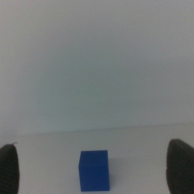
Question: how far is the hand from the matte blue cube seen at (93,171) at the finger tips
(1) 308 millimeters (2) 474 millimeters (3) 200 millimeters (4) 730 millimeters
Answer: (1)

